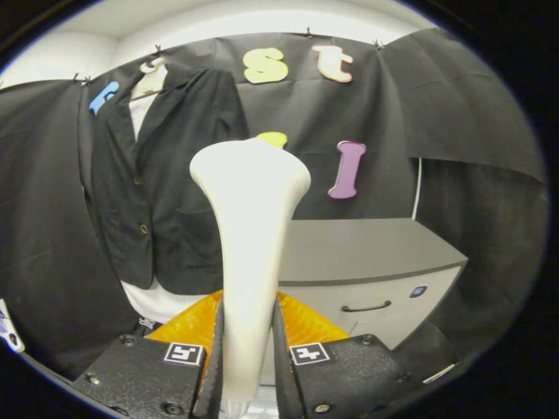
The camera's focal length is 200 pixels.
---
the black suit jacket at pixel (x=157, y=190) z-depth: 37.7 centimeters.
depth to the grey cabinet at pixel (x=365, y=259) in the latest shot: 37.9 centimeters.
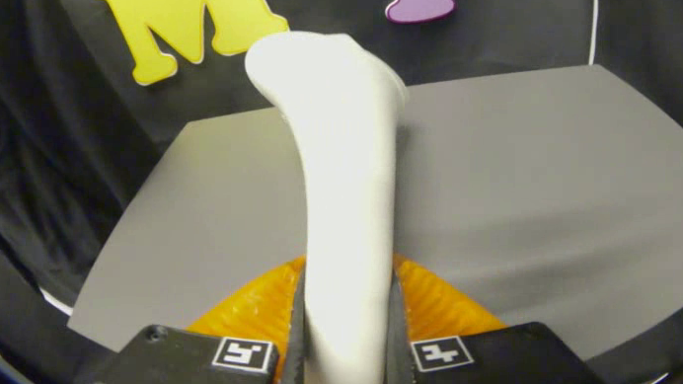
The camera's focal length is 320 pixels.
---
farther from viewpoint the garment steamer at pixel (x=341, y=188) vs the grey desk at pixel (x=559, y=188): The grey desk.
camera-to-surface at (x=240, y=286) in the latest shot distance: 17.3 centimeters.
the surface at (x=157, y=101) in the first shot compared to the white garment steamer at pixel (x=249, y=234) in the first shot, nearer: The white garment steamer at pixel (x=249, y=234) in the first shot.
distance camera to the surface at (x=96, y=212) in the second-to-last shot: 37.5 centimeters.
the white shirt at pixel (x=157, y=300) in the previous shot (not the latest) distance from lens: 42.8 centimeters.
